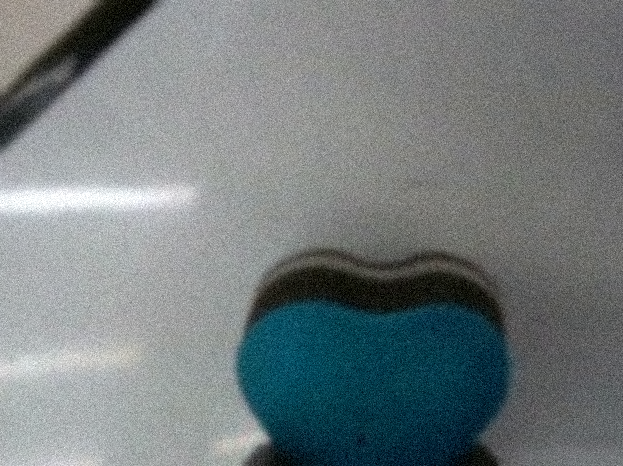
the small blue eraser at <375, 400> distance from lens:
130 millimeters
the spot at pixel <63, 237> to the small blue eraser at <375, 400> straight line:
56 millimeters
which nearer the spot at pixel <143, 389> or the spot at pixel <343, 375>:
The spot at pixel <343, 375>
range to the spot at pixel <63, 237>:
145 millimeters
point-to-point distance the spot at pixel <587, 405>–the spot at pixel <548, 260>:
29 millimeters
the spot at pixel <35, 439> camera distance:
161 millimeters
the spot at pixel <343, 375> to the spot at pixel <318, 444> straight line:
13 millimeters
